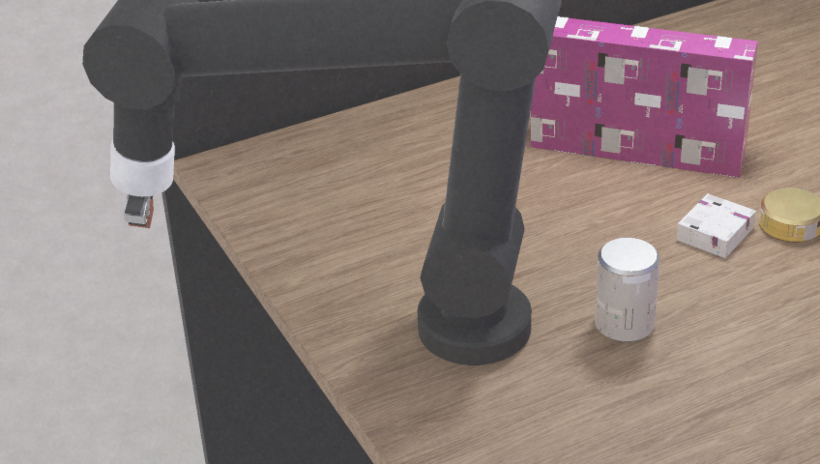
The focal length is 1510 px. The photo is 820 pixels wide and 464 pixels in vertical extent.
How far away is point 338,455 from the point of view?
2724 mm

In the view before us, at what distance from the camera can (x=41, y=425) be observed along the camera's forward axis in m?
3.130

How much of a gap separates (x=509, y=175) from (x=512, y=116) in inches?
3.23

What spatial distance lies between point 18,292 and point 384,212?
1.670m

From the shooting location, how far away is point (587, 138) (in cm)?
216.1

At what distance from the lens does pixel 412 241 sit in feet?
6.646

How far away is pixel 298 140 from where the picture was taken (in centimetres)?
223.8

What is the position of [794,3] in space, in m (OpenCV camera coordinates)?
(0.644, -0.383, 2.528)

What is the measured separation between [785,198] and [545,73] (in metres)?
0.373

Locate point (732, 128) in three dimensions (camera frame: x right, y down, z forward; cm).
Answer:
(44.4, -14.3, 207.5)

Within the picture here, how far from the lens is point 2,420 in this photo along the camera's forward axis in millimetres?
3146

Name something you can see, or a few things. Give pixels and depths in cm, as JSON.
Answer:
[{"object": "can", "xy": [790, 215], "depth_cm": 198.4}]

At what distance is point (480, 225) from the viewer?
1724mm

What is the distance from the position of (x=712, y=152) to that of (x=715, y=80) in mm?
115

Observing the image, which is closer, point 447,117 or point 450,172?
point 450,172

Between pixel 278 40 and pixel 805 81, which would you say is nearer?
pixel 278 40

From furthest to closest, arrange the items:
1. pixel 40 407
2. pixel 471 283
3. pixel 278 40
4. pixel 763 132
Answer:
pixel 40 407 → pixel 763 132 → pixel 471 283 → pixel 278 40

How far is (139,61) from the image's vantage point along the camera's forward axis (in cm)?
164.9
